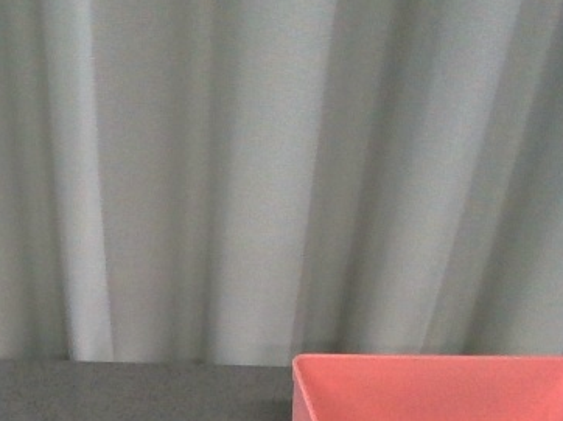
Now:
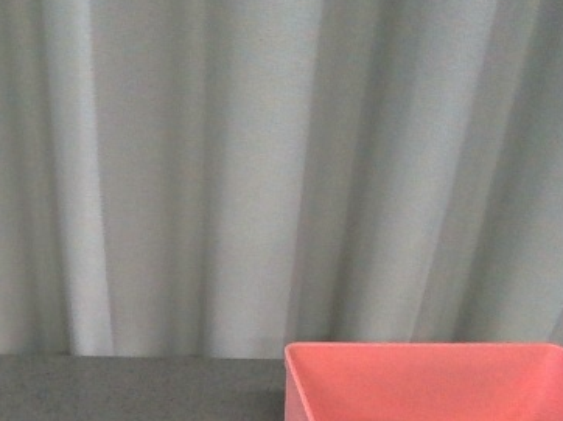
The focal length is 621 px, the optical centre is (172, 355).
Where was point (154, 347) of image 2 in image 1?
[156, 352]
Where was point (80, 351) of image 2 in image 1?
[78, 357]
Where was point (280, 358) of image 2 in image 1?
[286, 366]
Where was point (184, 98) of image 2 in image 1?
[189, 95]
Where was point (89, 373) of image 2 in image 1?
[88, 380]
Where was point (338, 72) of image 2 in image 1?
[350, 68]
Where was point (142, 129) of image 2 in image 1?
[144, 127]
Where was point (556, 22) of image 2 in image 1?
out of view
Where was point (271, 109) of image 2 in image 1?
[280, 107]
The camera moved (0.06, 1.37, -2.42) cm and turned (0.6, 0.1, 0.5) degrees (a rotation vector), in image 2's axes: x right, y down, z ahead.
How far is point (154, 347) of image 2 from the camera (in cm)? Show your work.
Match in image 1: (156, 352)
Lens distortion: small
Corrected for the turn = (156, 352) rotated by (-0.6, -0.1, -0.5) degrees = (155, 359)
Shift in y = 359 − 347 = 12 px
Pixels from centre = 359 − 355 = 4 px
Depth = (focal length × move down − pixels from centre × move ahead) ÷ shift = (621 × 1.37 − 4 × (-2.42)) ÷ 12 = (850.77 − (-9.68)) ÷ 12 = 860.45 ÷ 12 = 71.7 cm
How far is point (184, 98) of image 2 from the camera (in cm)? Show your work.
Match in image 1: (189, 95)
Lens distortion: small
Corrected for the turn = (189, 95) rotated by (-0.6, -0.1, -0.5) degrees = (186, 102)
Shift in y = 102 − 98 = 4 px, too small to triangulate
Depth by eye ≈ 58.7 cm
